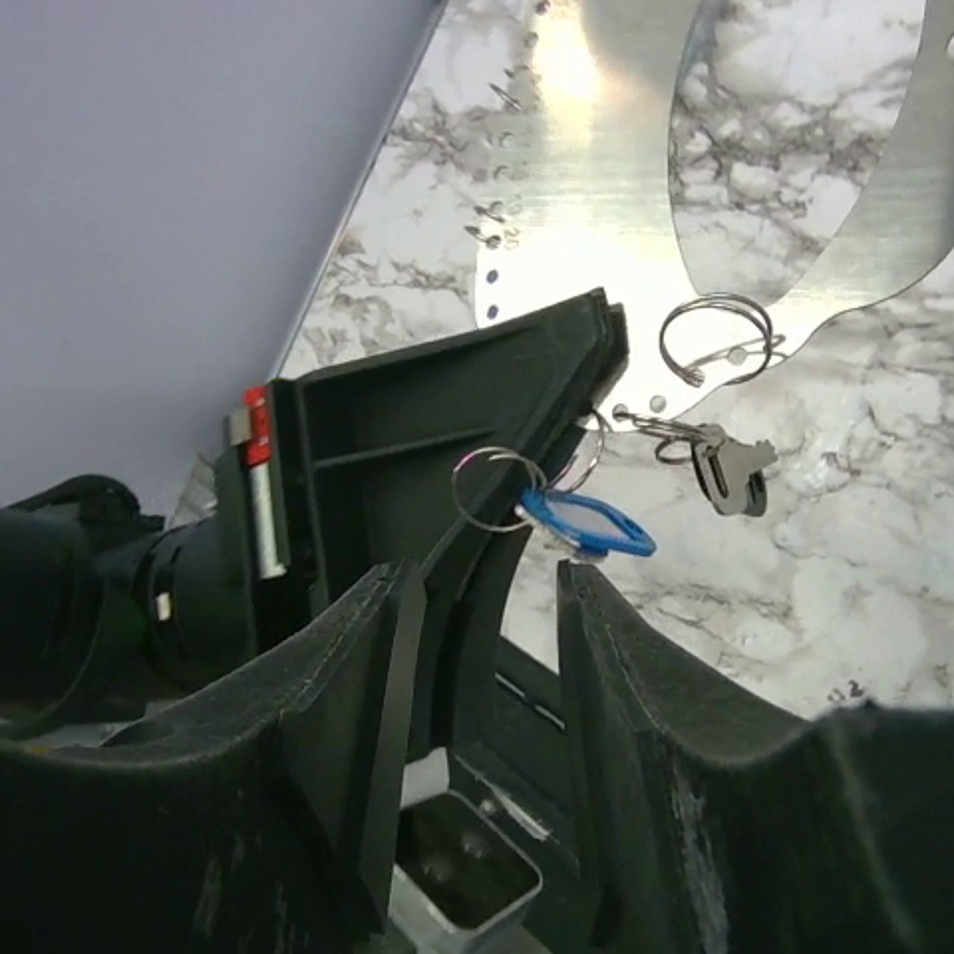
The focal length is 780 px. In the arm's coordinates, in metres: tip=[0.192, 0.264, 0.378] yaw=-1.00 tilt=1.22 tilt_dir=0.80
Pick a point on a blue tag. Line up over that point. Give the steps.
Blue tag: pixel (591, 525)
Going straight down, the gripper lands at: (854, 662)
Gap right in the image ~ -0.001 m
Gap up in the image ~ 0.021 m
Image right, in the arm's axes = (cos(yaw), sin(yaw)) = (cos(-1.00), sin(-1.00)) = (0.540, -0.841)
Image up, in the arm's axes = (-sin(yaw), cos(yaw)) = (0.841, 0.540)
Move = gap right * image right + gap up * image up = -0.001 * (0.540, -0.841) + 0.021 * (0.841, 0.540) = (0.017, 0.012) m
Goal = tip + move = (0.192, 0.264) + (0.017, 0.012) = (0.209, 0.276) m
Distance to move = sqrt(0.017**2 + 0.012**2) = 0.021 m
Already lined up (within 0.02 m)? 0.021 >= 0.02, so no
